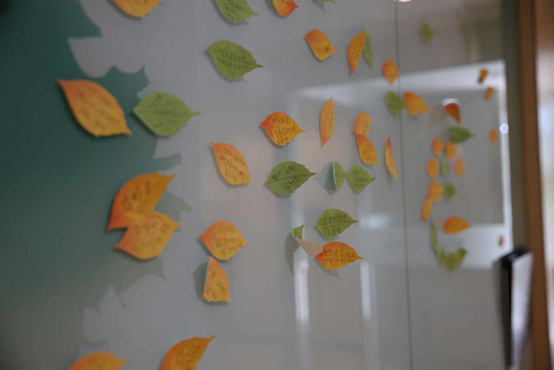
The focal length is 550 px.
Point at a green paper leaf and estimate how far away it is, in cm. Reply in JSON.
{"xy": [163, 113], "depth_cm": 60.7}
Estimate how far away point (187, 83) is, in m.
0.64
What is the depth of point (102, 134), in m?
0.54
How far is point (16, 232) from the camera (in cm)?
50.1
